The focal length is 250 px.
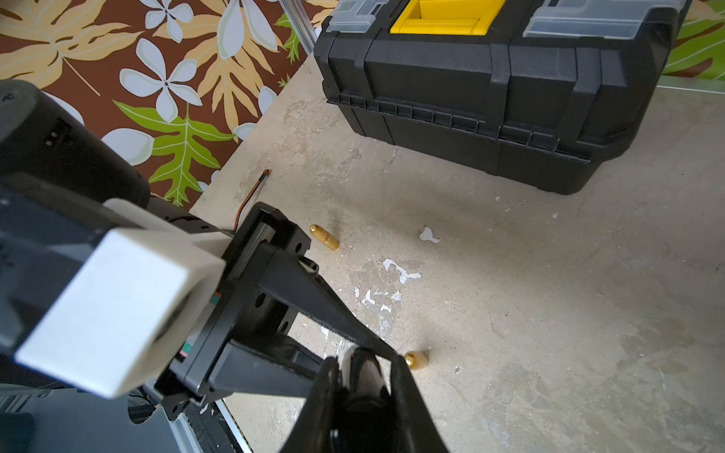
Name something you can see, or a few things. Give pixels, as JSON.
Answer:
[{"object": "lipstick", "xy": [361, 364]}]

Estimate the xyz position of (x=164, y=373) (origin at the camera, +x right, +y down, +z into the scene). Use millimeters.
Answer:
(-94, 66, 121)

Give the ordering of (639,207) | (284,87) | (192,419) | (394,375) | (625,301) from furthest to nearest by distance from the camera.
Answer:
(284,87), (192,419), (639,207), (625,301), (394,375)

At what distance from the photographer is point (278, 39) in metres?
0.710

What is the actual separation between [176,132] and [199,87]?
11.5 cm

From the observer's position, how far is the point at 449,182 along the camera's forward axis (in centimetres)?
41.2

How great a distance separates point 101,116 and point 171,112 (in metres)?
0.121

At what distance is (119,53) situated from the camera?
1.595 ft

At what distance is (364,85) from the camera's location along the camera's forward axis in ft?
1.208

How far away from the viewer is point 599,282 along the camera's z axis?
29.1 cm

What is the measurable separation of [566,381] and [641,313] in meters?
0.104

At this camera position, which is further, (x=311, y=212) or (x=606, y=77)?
(x=311, y=212)

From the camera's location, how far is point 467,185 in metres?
0.398

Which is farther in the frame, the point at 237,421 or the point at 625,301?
the point at 237,421

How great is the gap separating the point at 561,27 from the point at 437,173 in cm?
22.2

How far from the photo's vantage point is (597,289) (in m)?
0.290

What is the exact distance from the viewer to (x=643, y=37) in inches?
7.78

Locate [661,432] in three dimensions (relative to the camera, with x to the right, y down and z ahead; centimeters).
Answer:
(27.7, 17.8, 23.3)
